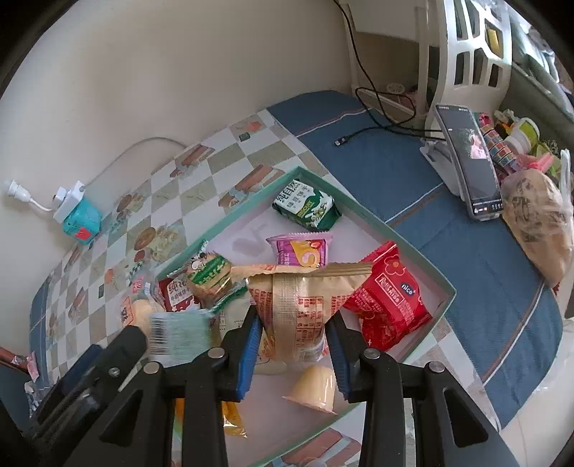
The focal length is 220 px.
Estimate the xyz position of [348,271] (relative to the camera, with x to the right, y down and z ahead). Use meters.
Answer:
(0.028, 0.009, 0.105)

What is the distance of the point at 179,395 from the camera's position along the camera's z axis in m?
0.063

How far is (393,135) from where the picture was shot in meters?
0.307

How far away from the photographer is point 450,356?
155 mm

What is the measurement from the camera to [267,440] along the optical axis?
153mm

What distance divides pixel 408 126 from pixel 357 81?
219 mm

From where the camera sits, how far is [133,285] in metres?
0.186

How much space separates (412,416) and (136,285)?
0.298 metres

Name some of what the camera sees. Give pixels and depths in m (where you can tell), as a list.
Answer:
- white openwork plastic shelf (466,54)
- stand (443,165): 0.252 m
- tray (364,210): 0.216 m
- tan packet (305,309): 0.103 m

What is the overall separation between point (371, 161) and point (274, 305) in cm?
27.2

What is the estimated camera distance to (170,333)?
15.0 cm

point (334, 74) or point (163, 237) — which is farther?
point (334, 74)

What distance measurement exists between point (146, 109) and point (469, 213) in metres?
0.575

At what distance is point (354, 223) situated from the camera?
240 mm

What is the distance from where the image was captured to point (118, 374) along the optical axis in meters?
0.072

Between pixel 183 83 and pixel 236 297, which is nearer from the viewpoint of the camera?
pixel 236 297

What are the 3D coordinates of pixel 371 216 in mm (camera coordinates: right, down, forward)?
(82, -37, 211)

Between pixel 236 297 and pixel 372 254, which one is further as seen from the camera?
pixel 236 297
